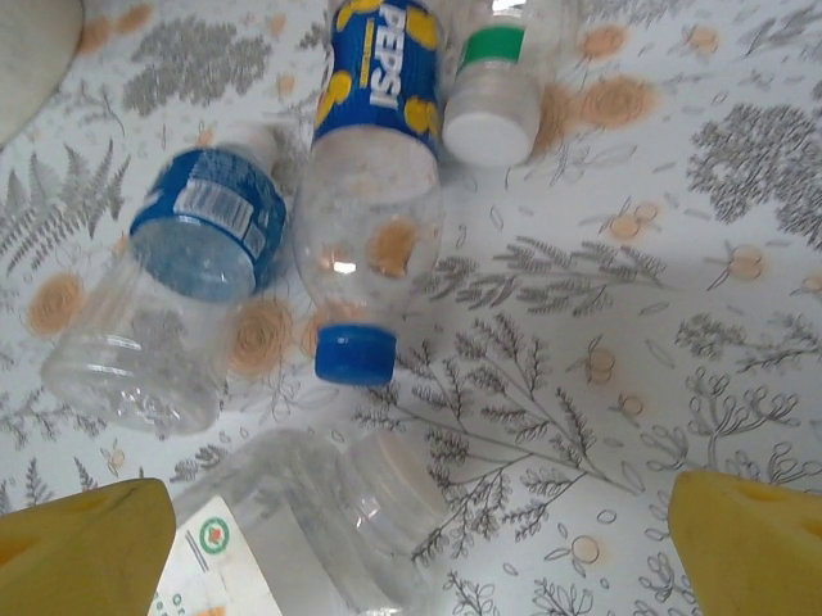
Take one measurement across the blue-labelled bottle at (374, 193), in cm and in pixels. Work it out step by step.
Actual size ≈ 5.7 cm
Opposite edges: (298, 193), (439, 193)
Size in the image = 439 - 298 = 141 px
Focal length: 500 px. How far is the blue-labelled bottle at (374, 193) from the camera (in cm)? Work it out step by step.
Depth = focal length × actual size / size in the image = 500 × 5.7 / 141 = 20.2 cm
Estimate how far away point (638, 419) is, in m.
0.186
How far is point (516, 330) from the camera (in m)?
0.212
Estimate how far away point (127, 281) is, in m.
0.194
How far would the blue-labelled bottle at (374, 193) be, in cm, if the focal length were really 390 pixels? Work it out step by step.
Depth = focal length × actual size / size in the image = 390 × 5.7 / 141 = 15.8 cm
